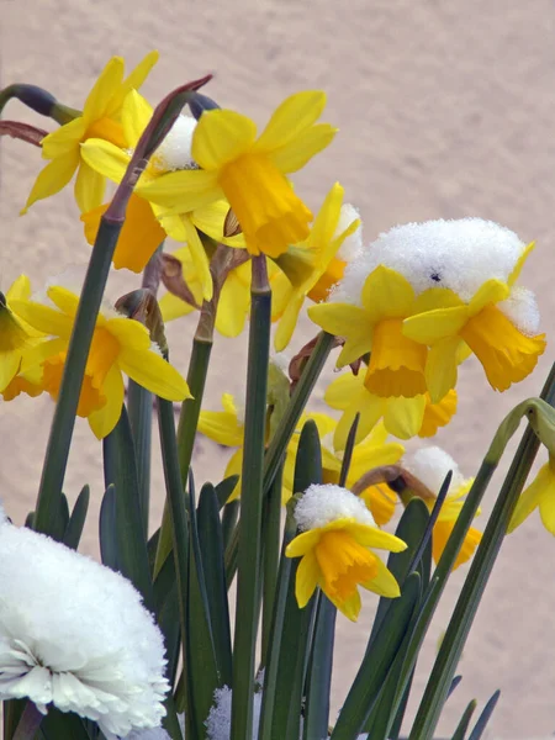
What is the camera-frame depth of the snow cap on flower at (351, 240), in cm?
141.0
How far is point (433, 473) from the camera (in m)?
1.488
